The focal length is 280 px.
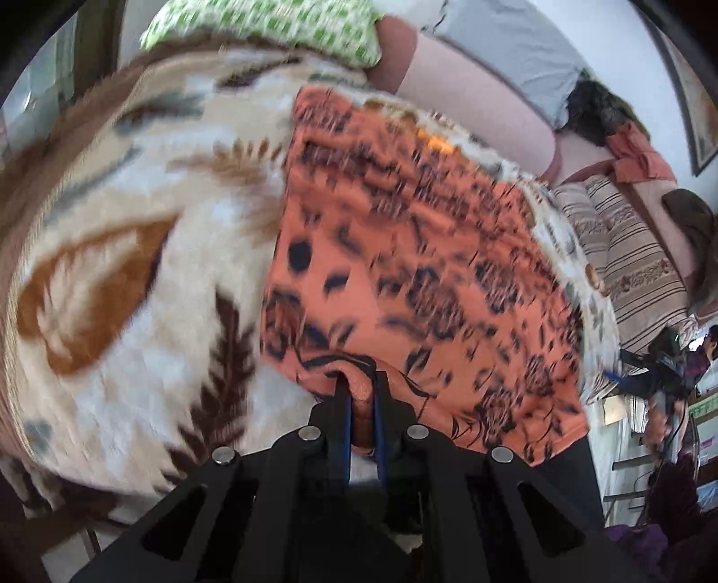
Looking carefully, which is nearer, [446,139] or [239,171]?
[239,171]

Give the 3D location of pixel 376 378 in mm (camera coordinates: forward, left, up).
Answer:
(112, -7, -29)

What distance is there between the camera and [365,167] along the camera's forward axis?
27.9 centimetres

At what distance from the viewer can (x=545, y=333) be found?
12.53 inches

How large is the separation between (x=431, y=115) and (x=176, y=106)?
55.7cm

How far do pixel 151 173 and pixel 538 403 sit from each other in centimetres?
48.8

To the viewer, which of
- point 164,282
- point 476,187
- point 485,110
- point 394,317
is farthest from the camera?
point 485,110

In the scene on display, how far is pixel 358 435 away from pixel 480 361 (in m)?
0.191

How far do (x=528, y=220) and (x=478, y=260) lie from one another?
1.008 ft

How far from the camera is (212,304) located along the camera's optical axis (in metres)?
0.165

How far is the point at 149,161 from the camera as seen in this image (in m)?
0.182

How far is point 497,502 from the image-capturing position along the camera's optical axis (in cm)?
5.0

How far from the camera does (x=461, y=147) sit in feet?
1.624

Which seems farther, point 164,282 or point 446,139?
point 446,139

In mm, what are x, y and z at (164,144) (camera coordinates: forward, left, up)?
(198, 204, 173)

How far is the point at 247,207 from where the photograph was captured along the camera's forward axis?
0.678ft

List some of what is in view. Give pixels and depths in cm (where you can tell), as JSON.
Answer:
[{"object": "cream blanket", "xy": [134, 251], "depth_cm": 15.0}, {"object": "green-and-white checked pillow", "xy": [269, 26]}, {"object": "pinkish bolster", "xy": [470, 98], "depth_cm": 55.1}, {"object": "orange garment", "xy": [404, 268], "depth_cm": 23.6}]

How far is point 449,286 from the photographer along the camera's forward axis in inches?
10.32
